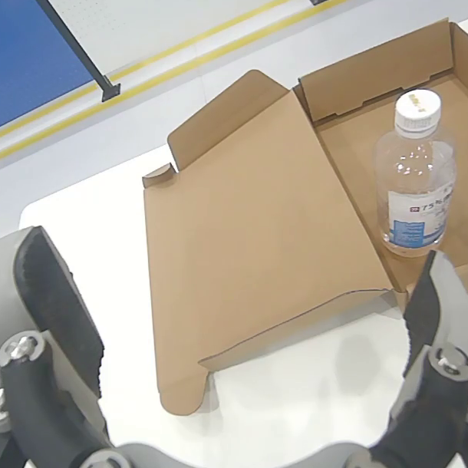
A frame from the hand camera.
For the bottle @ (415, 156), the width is 60 mm.
